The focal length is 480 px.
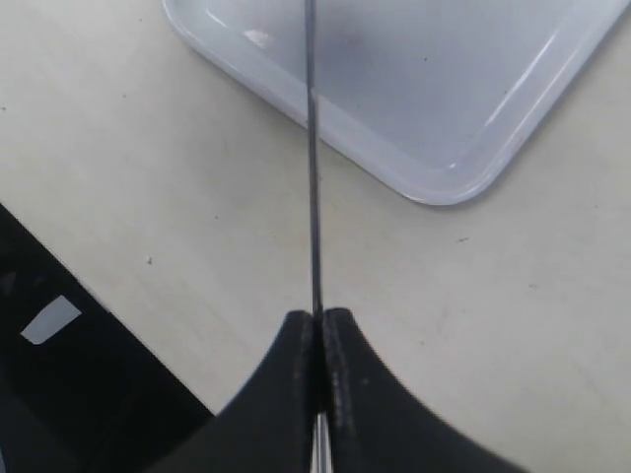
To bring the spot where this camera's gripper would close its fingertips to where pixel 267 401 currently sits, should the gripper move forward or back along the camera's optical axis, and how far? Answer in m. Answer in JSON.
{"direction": "back", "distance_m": 0.042}

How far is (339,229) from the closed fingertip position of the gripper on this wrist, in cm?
13.2

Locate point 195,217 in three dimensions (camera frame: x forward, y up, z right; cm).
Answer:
(26.0, 0.0, -6.3)

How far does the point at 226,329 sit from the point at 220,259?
1.49 inches

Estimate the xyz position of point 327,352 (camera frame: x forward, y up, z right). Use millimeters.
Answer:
(94, -26, 3)

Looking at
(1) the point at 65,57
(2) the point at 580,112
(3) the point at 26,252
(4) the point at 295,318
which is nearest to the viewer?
(4) the point at 295,318

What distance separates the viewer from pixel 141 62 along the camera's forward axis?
0.260 metres

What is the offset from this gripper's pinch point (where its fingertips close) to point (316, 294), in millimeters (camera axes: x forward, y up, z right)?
(130, -6, 0)

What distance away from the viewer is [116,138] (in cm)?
26.5

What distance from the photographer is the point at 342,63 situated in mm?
242

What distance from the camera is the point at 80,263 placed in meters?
0.273

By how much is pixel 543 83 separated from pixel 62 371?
0.407 m

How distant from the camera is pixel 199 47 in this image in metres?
0.248

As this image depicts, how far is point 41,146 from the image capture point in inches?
10.73

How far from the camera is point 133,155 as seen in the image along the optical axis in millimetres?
264

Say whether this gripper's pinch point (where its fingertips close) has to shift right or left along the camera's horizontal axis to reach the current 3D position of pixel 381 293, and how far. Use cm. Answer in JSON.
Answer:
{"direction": "right", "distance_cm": 3.2}

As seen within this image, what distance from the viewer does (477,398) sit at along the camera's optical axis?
0.795 ft

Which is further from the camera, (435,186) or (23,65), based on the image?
(23,65)

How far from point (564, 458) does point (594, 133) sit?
0.156 meters

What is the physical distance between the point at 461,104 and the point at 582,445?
0.570 ft

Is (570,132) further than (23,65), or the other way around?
(23,65)

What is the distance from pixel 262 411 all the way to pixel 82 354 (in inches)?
15.63

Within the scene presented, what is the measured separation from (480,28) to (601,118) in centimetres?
7.0

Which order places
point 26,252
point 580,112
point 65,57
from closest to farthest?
point 580,112 → point 65,57 → point 26,252

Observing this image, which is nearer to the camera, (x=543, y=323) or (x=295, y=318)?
(x=295, y=318)

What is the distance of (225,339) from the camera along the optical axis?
26.2 cm

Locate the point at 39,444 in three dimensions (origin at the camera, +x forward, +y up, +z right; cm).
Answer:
(37.6, -17.5, -21.1)
